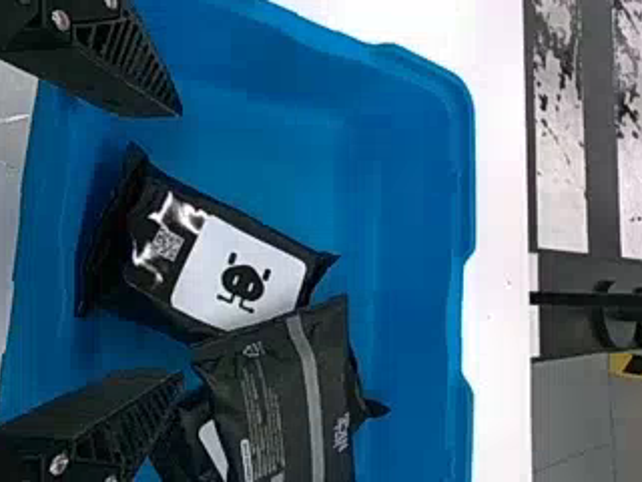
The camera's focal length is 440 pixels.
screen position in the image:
Screen not found.
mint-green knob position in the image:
No mint-green knob in view.
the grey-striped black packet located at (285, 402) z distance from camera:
23.1 cm.
